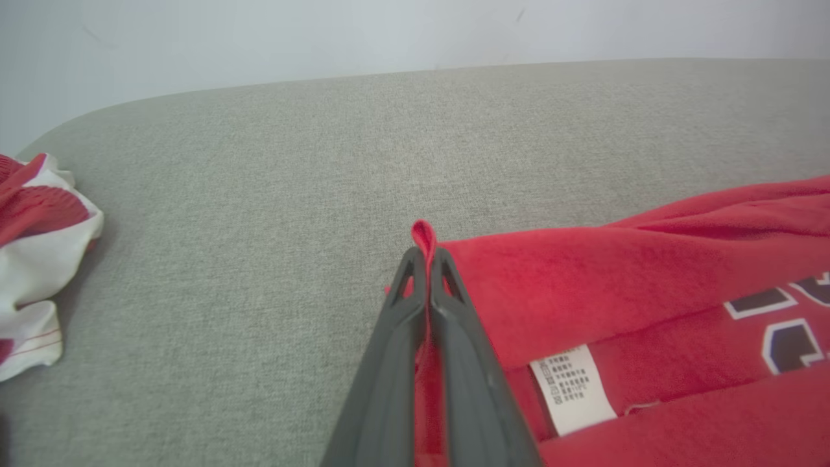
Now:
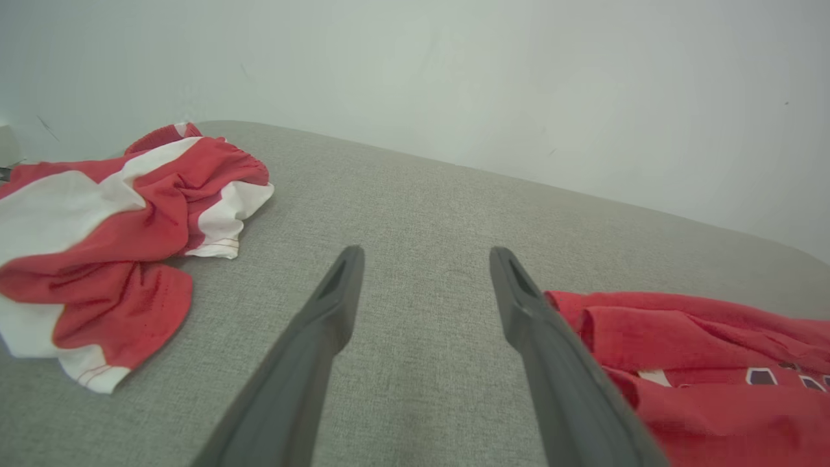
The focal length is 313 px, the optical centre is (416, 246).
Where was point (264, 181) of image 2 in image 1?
[77, 216]
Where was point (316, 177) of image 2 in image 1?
[179, 167]
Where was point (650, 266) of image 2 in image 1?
[690, 156]
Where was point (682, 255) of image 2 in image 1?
[728, 122]
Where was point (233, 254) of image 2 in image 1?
[52, 356]
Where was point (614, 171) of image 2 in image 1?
[606, 17]
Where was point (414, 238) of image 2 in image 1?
[325, 228]
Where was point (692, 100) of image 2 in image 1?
out of view
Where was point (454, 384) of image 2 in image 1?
out of view
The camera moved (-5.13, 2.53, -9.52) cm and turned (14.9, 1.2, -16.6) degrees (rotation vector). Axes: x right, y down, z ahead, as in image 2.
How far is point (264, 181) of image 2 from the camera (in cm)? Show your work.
Same point in image 1: (77, 216)
Lens distortion: too large to triangulate
Depth: about 24.8 cm
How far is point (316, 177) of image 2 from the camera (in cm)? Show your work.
Same point in image 1: (179, 167)
Lens distortion: small
Corrected for the turn = (179, 167) rotated by (-14.9, -1.2, 16.6) degrees = (202, 186)
Parallax in x = 202 - 316 = -114 px
Pixels from centre = 202 - 416 = -214 px
Depth = (focal length * move right - pixels from centre * move ahead) / parallax = (313 * (-5.13) - (-214) * (-9.52)) / (-114) = (-1605.69 - 2037.28) / (-114) = -3642.97 / (-114) = 32.0 cm
